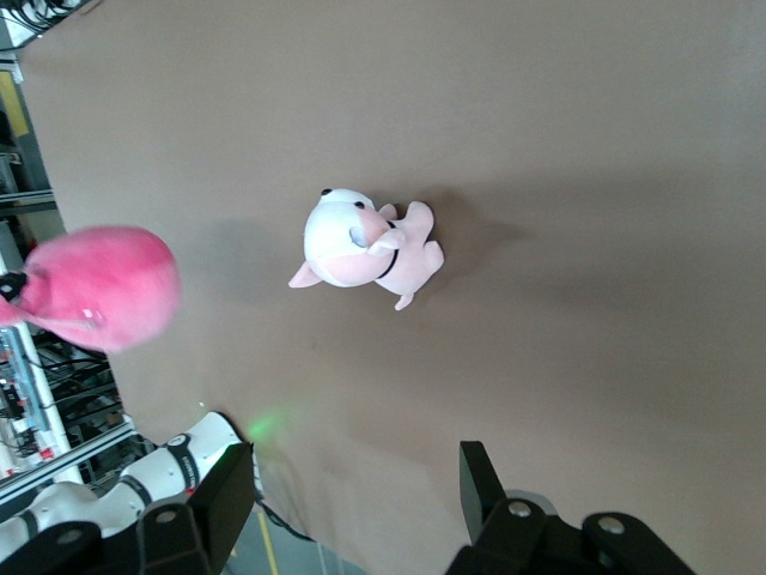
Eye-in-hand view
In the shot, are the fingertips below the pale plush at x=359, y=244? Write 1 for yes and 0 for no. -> 1
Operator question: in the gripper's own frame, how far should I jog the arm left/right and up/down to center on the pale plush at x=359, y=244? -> left by 1.4cm, then up by 6.8cm
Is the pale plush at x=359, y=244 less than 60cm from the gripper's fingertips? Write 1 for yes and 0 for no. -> 1
